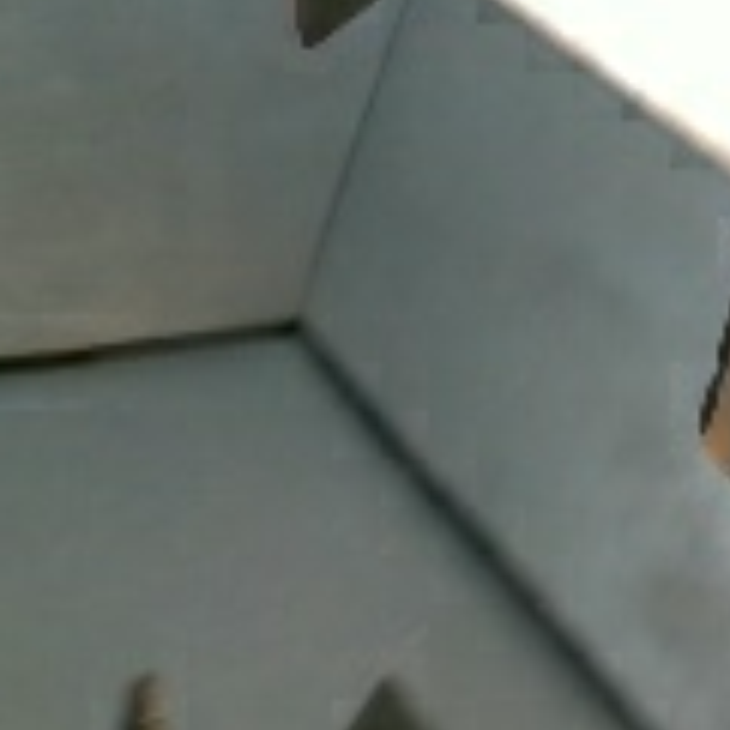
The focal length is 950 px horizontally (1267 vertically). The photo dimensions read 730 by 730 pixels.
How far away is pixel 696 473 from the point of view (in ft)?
1.373

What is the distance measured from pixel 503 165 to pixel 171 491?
0.232 m

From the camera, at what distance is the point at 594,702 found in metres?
0.397

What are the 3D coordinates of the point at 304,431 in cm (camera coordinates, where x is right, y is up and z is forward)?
(-2.9, -2.5, 47.2)

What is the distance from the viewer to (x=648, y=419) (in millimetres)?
437

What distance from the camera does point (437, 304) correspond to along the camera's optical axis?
500mm

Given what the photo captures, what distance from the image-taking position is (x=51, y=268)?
439 millimetres

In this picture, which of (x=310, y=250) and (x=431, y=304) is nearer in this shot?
(x=431, y=304)

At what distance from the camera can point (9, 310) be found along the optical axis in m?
0.425

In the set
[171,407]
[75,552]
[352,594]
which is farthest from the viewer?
[171,407]

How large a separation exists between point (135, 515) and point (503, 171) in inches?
9.80

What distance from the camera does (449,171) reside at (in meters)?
0.534

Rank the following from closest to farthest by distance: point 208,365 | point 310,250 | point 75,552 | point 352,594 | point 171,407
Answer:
point 75,552 → point 352,594 → point 171,407 → point 208,365 → point 310,250

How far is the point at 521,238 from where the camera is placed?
501 millimetres

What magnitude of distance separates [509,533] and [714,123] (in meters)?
0.266

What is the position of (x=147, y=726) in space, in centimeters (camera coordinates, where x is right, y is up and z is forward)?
(-5.1, -6.4, 22.8)

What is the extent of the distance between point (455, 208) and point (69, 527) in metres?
0.248

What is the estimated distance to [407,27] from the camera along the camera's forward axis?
593 millimetres

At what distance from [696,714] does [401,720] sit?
146 mm

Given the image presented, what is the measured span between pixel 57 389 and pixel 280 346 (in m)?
0.127

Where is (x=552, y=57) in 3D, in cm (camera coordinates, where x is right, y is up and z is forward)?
(11.0, 13.5, 54.5)

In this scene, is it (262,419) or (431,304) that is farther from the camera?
(431,304)
